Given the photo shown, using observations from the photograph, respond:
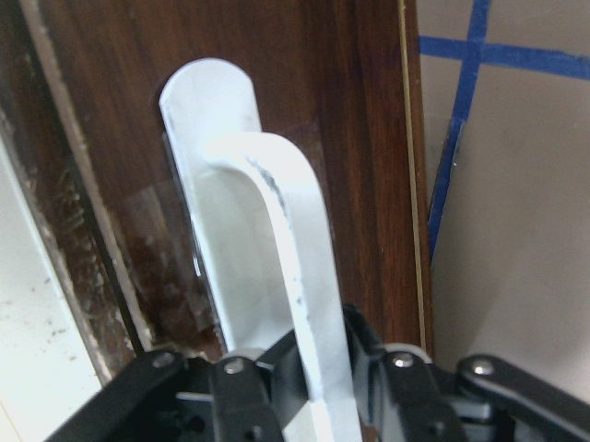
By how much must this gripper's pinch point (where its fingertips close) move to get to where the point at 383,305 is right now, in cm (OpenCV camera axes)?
(3.7, 1.3, 10.2)

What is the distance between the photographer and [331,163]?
211mm

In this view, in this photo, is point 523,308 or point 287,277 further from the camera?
point 523,308

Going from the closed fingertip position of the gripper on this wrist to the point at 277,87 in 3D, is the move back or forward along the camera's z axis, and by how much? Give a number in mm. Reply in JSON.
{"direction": "forward", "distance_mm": 22}

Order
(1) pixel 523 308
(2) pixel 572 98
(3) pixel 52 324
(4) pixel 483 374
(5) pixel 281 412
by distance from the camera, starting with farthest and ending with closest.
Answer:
(1) pixel 523 308 > (2) pixel 572 98 > (3) pixel 52 324 > (4) pixel 483 374 > (5) pixel 281 412

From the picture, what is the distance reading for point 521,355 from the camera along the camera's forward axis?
0.267 meters

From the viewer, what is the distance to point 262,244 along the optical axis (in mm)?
159

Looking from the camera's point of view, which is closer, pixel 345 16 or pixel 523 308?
pixel 345 16

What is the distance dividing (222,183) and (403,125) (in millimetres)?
134

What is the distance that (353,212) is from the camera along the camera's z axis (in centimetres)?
22.9

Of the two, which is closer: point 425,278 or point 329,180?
point 329,180

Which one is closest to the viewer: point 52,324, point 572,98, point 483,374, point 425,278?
point 483,374

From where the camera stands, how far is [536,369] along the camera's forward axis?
263 millimetres

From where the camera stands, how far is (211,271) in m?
0.156

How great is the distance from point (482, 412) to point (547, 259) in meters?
0.162

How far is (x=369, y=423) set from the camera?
0.394 ft

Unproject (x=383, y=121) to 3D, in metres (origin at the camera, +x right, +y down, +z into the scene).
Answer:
(0.044, -0.053, 0.233)

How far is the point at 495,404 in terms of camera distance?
9.8 centimetres

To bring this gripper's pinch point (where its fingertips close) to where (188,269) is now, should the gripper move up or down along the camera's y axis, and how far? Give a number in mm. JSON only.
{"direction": "up", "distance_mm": 20}

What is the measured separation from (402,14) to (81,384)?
0.225 metres

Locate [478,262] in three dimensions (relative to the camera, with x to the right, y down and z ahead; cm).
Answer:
(10.8, 2.7, 26.4)

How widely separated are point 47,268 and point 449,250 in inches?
8.79

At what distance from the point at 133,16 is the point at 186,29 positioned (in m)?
0.018

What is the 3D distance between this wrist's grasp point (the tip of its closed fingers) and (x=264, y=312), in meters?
0.026

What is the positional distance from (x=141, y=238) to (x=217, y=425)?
0.077 meters

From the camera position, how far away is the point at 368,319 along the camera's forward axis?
0.448 feet

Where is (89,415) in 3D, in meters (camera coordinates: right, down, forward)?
(-0.045, 0.041, 0.090)
